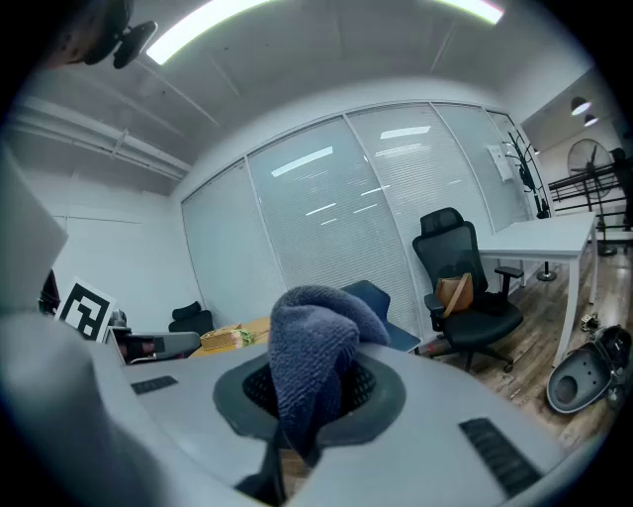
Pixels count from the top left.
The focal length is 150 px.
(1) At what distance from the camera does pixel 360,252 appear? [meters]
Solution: 1.167 m
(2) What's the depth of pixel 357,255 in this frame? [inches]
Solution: 46.2 in
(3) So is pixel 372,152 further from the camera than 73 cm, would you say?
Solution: yes
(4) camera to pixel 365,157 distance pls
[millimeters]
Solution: 1119 mm
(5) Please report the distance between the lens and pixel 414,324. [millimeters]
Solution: 1116 mm
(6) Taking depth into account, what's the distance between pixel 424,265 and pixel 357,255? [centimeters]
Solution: 52.3 cm
